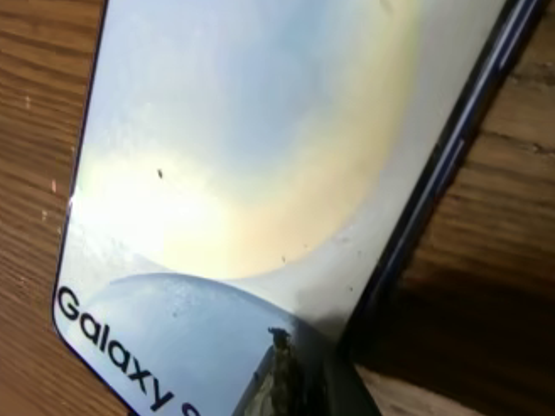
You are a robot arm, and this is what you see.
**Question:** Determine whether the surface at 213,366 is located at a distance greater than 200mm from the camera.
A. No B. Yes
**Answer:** A. No

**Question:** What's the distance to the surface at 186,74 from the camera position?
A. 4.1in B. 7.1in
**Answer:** A. 4.1in

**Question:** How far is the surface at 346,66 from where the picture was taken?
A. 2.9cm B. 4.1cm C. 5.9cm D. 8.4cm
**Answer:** D. 8.4cm

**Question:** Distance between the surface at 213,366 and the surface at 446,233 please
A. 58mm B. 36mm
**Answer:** A. 58mm

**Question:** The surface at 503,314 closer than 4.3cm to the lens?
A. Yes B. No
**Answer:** B. No

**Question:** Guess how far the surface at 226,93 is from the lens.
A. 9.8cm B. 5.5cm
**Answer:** A. 9.8cm

